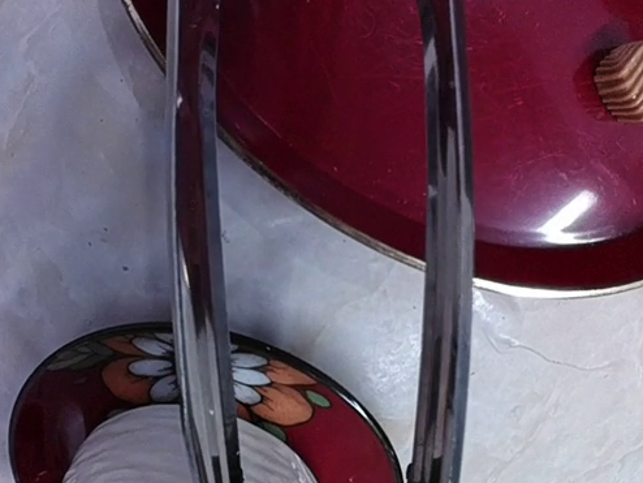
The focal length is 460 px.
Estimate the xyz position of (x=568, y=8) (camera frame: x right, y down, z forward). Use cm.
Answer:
(8.8, -8.4, 13.4)

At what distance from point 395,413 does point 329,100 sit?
0.12 metres

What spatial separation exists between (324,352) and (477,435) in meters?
0.08

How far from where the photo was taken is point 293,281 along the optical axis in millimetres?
152

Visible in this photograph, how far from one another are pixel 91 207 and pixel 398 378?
0.12 meters

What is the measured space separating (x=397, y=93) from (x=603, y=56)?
0.270 ft

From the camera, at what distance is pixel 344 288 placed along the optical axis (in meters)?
0.15

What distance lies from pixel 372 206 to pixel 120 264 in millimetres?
87

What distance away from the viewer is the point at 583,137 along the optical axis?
14.4cm

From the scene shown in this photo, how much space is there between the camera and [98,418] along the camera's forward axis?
0.15 metres

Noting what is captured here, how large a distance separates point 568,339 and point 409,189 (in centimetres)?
9.3

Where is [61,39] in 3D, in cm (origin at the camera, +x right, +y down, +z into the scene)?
(-8.8, -7.0, 13.0)

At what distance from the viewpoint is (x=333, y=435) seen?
0.497 ft

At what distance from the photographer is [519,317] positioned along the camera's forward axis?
0.527 feet

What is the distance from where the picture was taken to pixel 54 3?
126 millimetres

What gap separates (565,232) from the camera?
152 millimetres

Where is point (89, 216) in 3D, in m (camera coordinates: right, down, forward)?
(-0.079, -0.009, 0.143)

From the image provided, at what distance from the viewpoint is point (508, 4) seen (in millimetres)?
133
